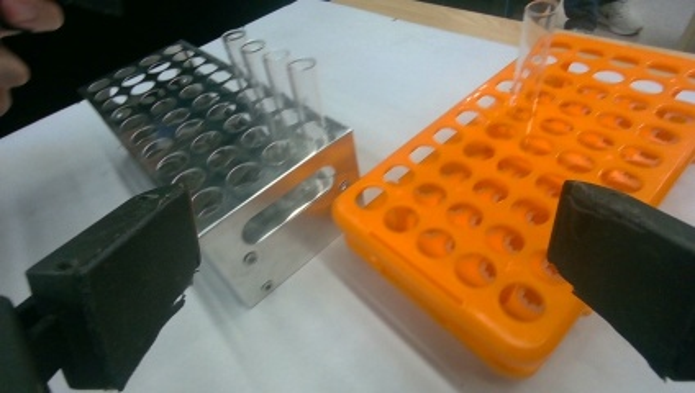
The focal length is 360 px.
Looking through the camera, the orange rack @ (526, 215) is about 7.0 in away.
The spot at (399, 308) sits 8.0 in from the camera.
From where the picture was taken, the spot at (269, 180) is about 7.2 in away.
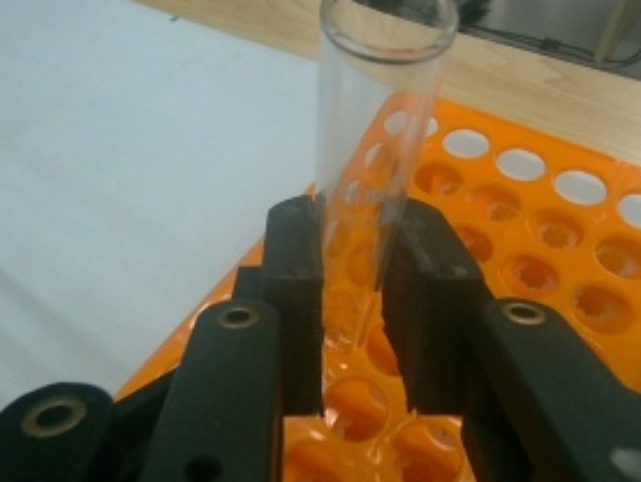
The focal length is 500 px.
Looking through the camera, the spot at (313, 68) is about 12.7 in away.
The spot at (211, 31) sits 14.2 in from the camera.
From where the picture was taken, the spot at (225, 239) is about 9.6 in away.
